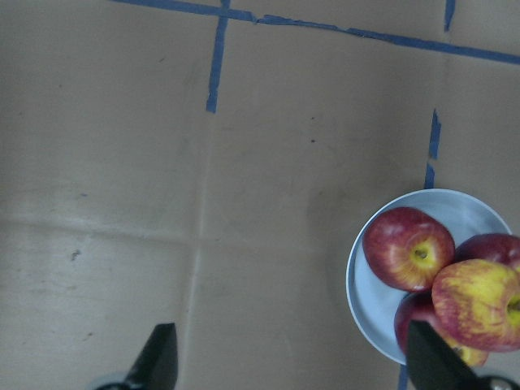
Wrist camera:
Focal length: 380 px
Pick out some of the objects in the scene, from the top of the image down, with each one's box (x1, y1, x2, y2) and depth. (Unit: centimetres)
1. blue tape: [206, 0, 231, 113]; 38.2 cm
2. blue tape: [429, 110, 441, 159]; 39.4 cm
3. blue tape: [424, 163, 436, 189]; 39.4 cm
4. light blue bowl: [346, 188, 511, 364]; 38.4 cm
5. red apple: [362, 207, 455, 292]; 32.1 cm
6. red apple: [455, 233, 520, 272]; 33.1 cm
7. red apple: [431, 259, 520, 352]; 28.7 cm
8. red apple: [394, 292, 489, 366]; 34.8 cm

